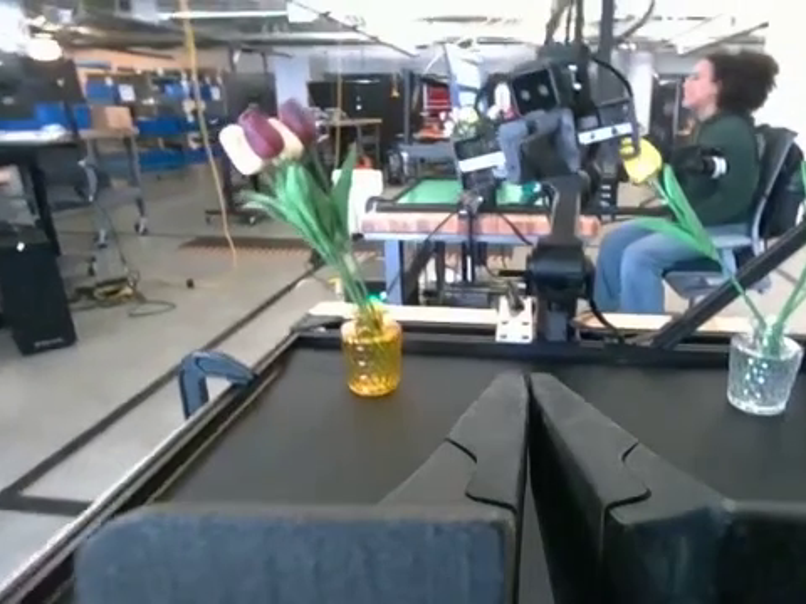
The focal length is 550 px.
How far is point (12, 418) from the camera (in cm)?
220.3
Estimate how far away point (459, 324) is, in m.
0.82
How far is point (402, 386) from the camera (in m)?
0.67
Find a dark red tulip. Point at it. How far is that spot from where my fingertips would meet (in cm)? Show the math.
Where the fingertips would meet: at (530, 401), depth ≈ 11.0 cm
Dark red tulip: at (262, 135), depth ≈ 48.7 cm
Forward = object depth - fingertip depth = 48.7 - 11.0 = 37.7 cm
Right of the fingertips ≈ -20.6 cm
Down from the fingertips ≈ -17.4 cm
Distance = sqrt(forward^2 + right^2 + down^2) = sqrt(37.7^2 + (-20.6)^2 + (-17.4)^2) = 46.4 cm
